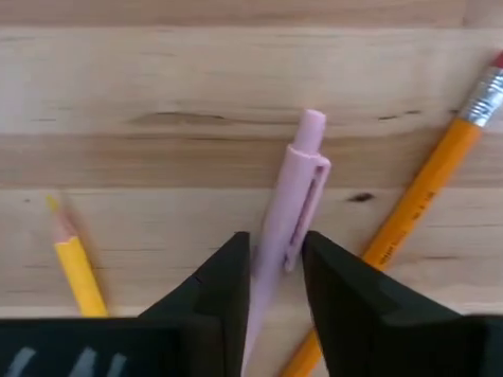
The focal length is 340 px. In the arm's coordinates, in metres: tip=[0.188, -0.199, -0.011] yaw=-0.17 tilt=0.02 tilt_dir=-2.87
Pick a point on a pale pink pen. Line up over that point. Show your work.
Pale pink pen: pixel (304, 172)
Where the gripper would land: (281, 245)
Error right in the picture ≈ 0.006 m
Error up in the picture ≈ 0.024 m
Picture right, in the arm's axes = (cos(yaw), sin(yaw)) = (cos(-0.17), sin(-0.17)) = (0.986, -0.169)
Picture up, in the arm's axes = (-sin(yaw), cos(yaw)) = (0.169, 0.986)
Move = error right * picture right + error up * picture up = 0.006 * (0.986, -0.169) + 0.024 * (0.169, 0.986) = (0.010, 0.023) m
Goal = tip + move = (0.188, -0.199) + (0.010, 0.023) = (0.198, -0.176) m
Length of the move = sqrt(0.010^2 + 0.023^2) = 0.025 m
Lined up before the move (within 0.02 m)? 0.025 >= 0.02, so no
